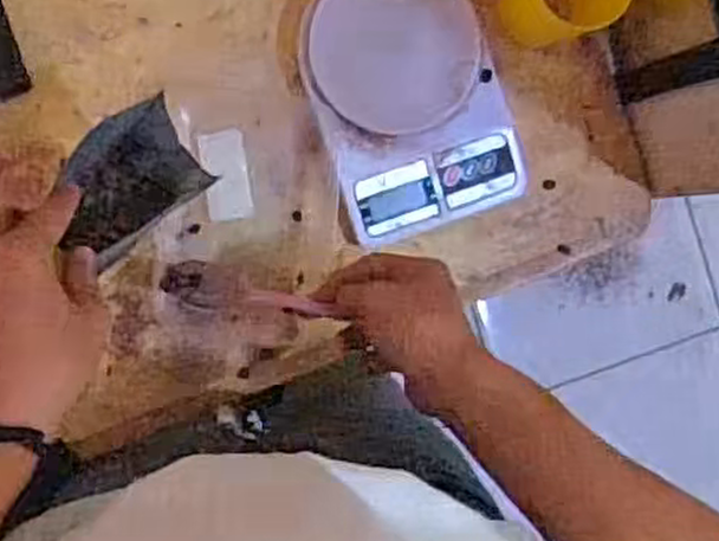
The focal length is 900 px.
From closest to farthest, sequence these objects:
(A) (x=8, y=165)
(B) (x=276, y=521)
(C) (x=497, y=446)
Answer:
(B) (x=276, y=521) → (C) (x=497, y=446) → (A) (x=8, y=165)

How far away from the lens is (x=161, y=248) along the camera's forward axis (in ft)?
2.090

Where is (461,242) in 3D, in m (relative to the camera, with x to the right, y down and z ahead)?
(0.078, -0.022, 0.693)

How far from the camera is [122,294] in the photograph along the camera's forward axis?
0.647 meters

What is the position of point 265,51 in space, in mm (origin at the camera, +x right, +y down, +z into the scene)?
(-70, -163, 658)

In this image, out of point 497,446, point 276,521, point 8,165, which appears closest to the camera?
point 276,521

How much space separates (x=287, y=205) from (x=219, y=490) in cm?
32.1

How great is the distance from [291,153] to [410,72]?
0.105 metres

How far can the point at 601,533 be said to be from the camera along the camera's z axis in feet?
1.537

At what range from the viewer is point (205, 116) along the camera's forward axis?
647 mm

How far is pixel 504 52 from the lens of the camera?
2.198 feet

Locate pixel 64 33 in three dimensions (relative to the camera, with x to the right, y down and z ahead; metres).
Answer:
(-0.214, -0.171, 0.635)

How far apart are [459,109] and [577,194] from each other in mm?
122

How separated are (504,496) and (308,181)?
0.893 feet

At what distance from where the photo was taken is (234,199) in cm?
65.5

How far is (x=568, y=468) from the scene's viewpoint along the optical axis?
1.579 ft

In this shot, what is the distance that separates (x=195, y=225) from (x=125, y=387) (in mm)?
126

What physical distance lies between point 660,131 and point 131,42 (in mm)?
396

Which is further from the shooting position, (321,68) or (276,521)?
(321,68)

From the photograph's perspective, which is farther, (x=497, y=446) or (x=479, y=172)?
(x=479, y=172)

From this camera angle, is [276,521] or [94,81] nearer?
[276,521]

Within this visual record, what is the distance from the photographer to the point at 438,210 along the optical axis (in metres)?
0.672

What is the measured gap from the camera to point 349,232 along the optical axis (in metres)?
0.660
